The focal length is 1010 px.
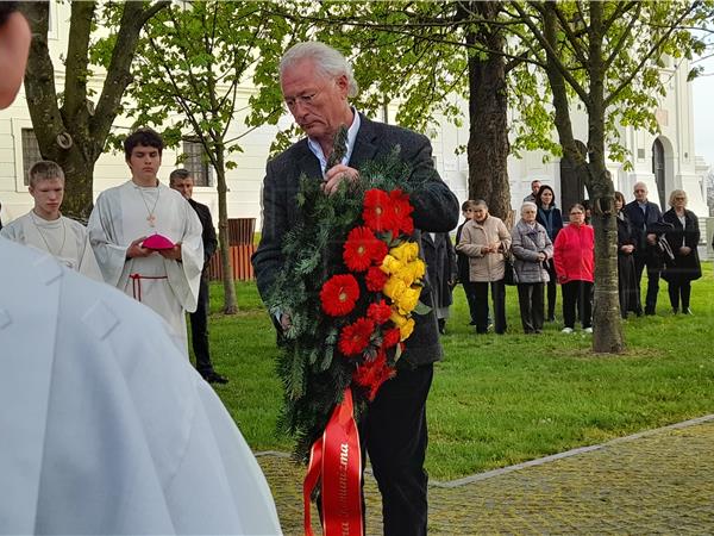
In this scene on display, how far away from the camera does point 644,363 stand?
11937mm

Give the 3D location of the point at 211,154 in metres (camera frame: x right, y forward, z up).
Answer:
(-2.65, 18.40, 2.07)

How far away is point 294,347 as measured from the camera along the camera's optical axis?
4195mm

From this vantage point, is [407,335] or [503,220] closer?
[407,335]

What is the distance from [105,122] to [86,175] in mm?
666

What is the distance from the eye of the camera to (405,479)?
4115 mm

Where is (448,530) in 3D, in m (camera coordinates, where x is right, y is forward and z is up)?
(0.50, 5.51, -1.44)

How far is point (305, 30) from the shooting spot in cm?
1497

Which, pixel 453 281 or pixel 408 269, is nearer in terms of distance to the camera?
pixel 408 269

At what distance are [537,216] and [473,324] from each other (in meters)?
2.04

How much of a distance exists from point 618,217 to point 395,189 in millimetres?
13182

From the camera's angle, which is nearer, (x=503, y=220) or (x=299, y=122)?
(x=299, y=122)

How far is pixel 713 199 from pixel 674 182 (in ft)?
41.3

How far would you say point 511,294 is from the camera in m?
20.9

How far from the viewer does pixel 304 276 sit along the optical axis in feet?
13.5

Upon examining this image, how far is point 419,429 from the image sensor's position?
13.6ft

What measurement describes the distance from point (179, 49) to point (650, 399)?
12303mm

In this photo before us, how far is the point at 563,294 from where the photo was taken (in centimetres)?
1564

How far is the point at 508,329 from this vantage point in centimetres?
1580

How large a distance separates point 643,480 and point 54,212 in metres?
4.65

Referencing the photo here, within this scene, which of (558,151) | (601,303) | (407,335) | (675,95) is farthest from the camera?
(675,95)

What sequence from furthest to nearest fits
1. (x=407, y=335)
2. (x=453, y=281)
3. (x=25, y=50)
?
(x=453, y=281) → (x=407, y=335) → (x=25, y=50)

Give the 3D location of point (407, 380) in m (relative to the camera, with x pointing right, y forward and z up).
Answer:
(0.21, 4.15, -0.46)
